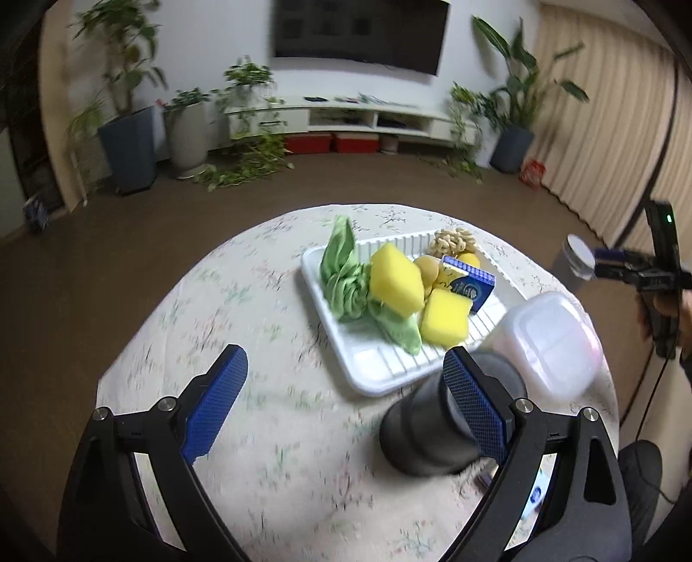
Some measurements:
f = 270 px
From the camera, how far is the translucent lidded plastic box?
6.0 inches

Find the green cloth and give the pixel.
column 342, row 277

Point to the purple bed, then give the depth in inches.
not in this picture

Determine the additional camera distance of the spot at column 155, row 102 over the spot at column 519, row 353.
38.1 inches

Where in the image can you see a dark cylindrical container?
column 433, row 428

